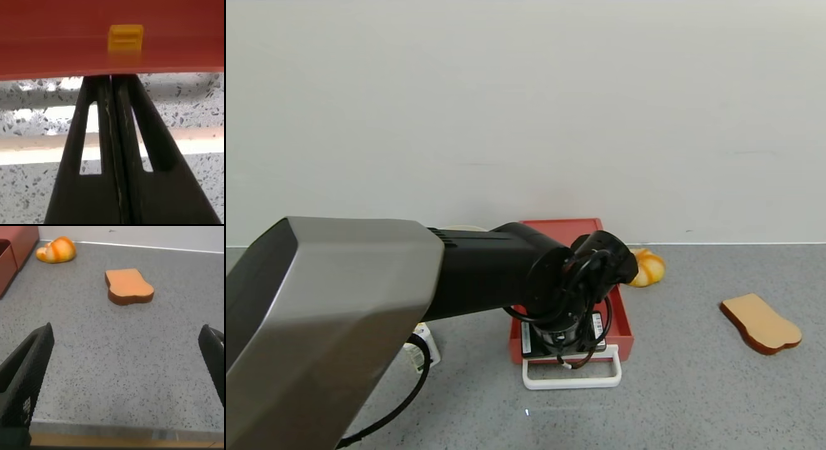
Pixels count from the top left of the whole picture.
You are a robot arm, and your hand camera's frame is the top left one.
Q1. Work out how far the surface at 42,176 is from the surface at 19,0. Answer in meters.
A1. Best guess: 0.112 meters.

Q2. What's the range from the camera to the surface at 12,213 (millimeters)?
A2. About 209 millimeters from the camera.

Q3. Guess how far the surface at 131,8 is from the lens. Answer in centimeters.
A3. The depth is 15.6 centimeters.

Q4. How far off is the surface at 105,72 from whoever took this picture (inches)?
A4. Depth: 4.2 inches.

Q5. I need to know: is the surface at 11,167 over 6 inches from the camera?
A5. yep

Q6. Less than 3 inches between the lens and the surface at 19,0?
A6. nope

